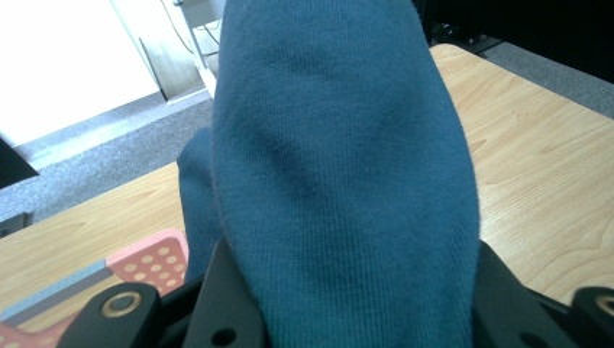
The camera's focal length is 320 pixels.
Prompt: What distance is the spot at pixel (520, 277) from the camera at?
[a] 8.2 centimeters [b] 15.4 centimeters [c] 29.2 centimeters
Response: [c]

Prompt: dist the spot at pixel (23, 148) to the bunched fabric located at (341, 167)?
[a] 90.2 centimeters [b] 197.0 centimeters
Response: [b]

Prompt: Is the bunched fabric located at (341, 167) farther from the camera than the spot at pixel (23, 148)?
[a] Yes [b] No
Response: [b]

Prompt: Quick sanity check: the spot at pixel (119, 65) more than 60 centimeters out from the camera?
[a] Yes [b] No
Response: [a]

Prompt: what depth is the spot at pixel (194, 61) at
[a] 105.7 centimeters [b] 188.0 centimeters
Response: [b]

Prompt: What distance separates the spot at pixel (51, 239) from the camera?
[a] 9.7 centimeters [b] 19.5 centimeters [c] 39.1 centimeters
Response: [c]

